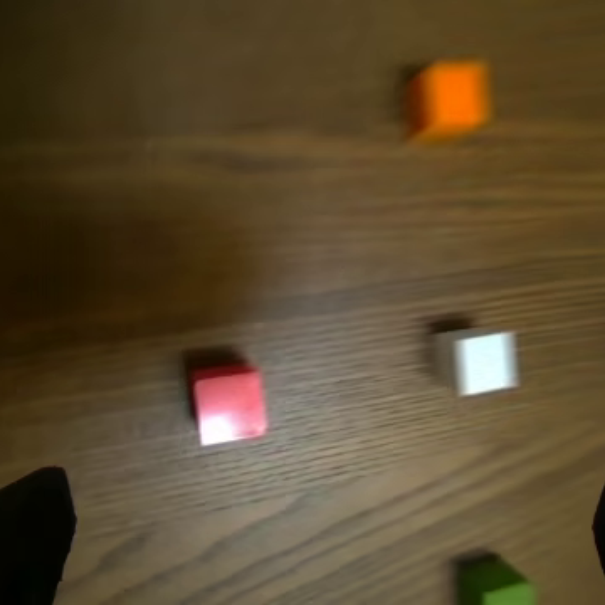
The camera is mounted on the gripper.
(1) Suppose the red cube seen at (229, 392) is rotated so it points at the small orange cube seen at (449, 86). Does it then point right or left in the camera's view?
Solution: right
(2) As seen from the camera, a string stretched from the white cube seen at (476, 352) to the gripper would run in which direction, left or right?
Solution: left
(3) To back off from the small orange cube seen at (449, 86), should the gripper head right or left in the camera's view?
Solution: left
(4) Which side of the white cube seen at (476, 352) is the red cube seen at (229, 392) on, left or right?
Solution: left
